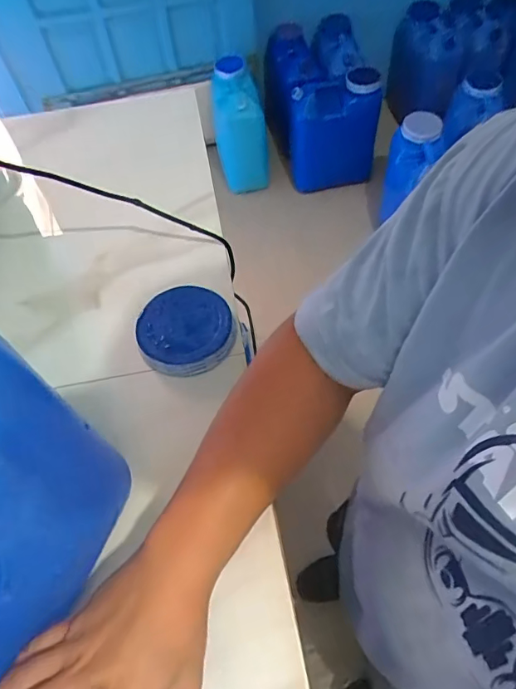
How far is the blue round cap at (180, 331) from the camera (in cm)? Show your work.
Edges: (135, 329), (237, 329)
Physical span ≈ 12.7 cm
Span in pixels = 237 − 135 = 102 px
Focal length ≈ 480 px
Distance from the camera = focal length × physical span ÷ span in pixels = 480 × 12.7 ÷ 102 = 59.8 cm
